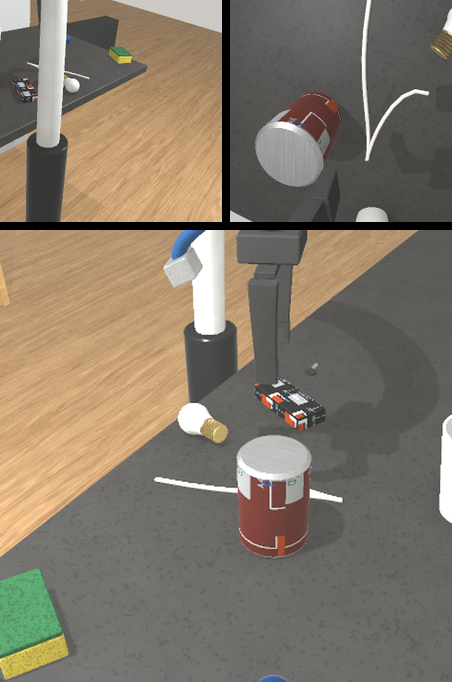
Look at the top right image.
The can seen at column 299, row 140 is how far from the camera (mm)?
Around 168 millimetres.
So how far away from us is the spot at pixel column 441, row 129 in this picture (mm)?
Around 252 millimetres.
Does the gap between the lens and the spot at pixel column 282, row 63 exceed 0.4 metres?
No.
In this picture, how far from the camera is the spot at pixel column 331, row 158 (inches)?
Around 11.8 inches.
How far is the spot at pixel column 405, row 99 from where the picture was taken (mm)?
Around 248 millimetres.
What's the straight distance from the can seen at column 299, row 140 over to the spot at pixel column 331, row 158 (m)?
Around 0.143 metres.
